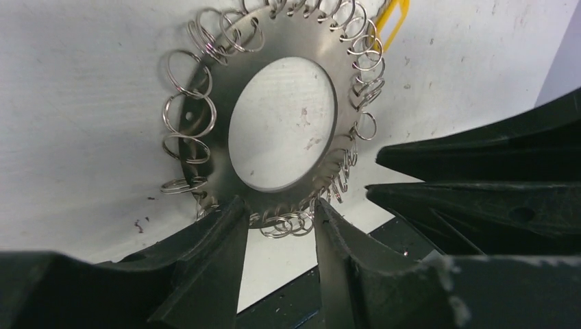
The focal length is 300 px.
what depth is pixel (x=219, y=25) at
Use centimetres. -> 14 cm
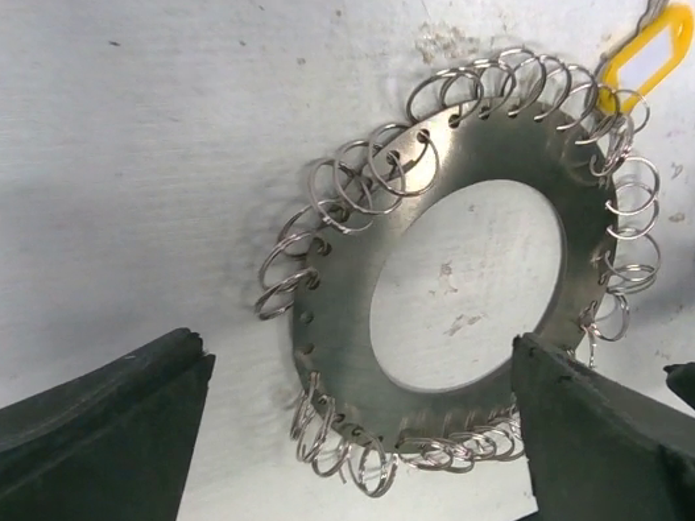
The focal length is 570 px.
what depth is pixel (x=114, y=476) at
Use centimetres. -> 10 cm
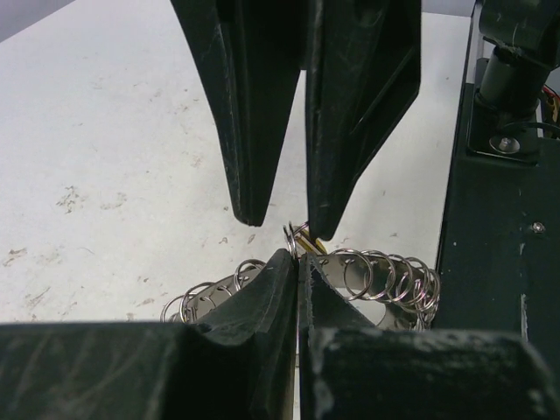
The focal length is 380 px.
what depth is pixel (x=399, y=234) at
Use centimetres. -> 33 cm
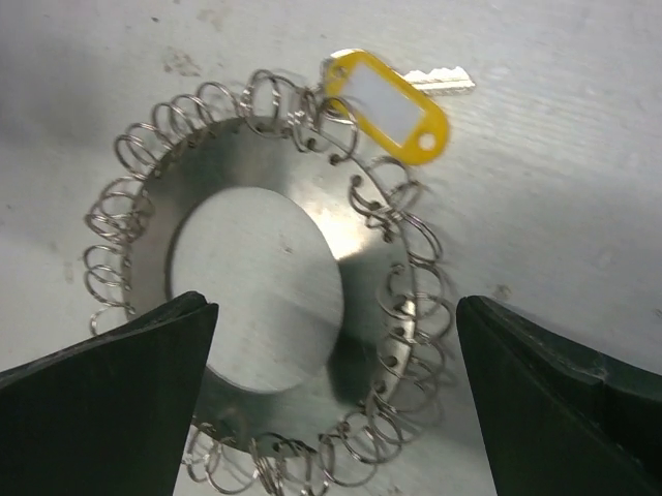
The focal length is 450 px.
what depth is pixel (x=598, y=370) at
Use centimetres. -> 8 cm
